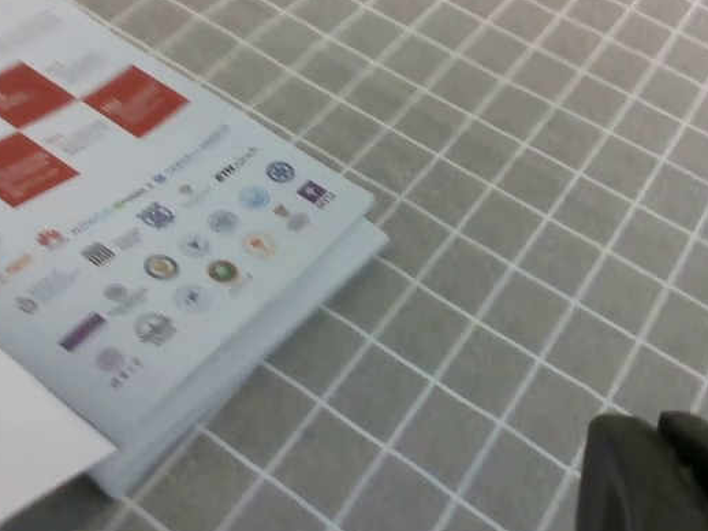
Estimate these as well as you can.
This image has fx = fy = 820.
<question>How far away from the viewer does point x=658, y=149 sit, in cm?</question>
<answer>57.4 centimeters.</answer>
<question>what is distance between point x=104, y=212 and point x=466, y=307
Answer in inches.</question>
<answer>8.3 inches.</answer>
